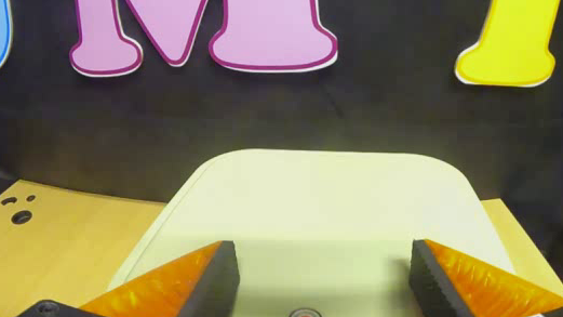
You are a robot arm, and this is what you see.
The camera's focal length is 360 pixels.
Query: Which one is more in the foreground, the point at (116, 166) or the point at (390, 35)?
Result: The point at (390, 35), by the look of it.
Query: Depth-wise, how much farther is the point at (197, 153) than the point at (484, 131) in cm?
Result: The point at (197, 153) is 7.5 cm farther back.
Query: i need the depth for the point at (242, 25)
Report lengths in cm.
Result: Estimated at 35.7 cm.
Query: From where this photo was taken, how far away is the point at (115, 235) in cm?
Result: Looks like 57.9 cm.
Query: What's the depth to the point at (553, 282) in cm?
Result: It's 36.5 cm away.
